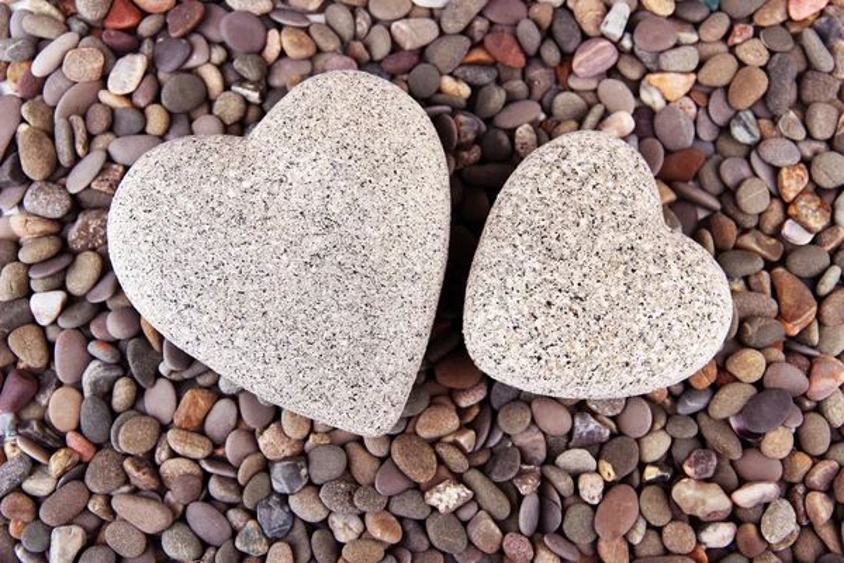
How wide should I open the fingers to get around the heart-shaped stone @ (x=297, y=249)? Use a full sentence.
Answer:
A grasp on the heart-shaped stone @ (x=297, y=249) requires a jaw opening of about 90 mm.
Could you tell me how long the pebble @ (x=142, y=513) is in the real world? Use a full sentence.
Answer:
The overall length of the pebble @ (x=142, y=513) works out to 19 mm.
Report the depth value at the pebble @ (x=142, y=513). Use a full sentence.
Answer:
From where the picture was taken, the pebble @ (x=142, y=513) is about 303 mm away.
